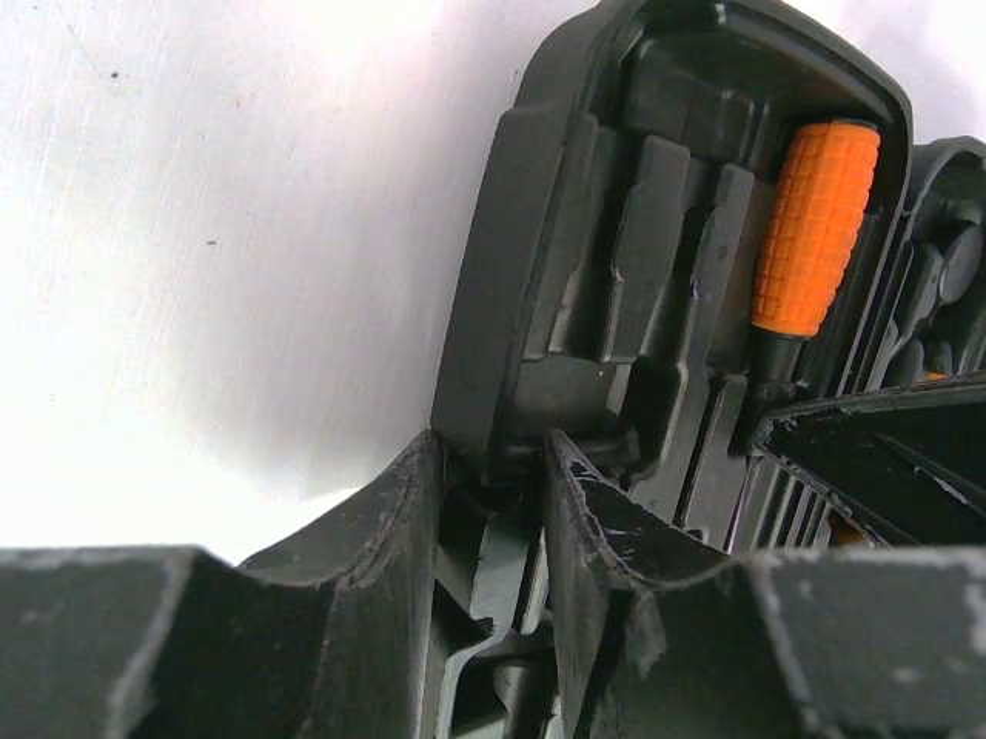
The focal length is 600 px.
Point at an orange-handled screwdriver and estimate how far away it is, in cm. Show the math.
Position in the image: (826, 176)
Edge pixels: (765, 412), (842, 120)
Size in the image = sqrt((842 - 765)^2 + (412 - 120)^2) = 302 px
Real size: about 8.6 cm
Depth = focal length * real size / size in the image = 600 * 8.6 / 302 = 17.1 cm
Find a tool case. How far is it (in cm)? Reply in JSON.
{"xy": [601, 324], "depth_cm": 14.0}
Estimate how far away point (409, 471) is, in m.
0.114
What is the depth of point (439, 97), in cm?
12.4
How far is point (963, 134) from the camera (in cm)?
26.3
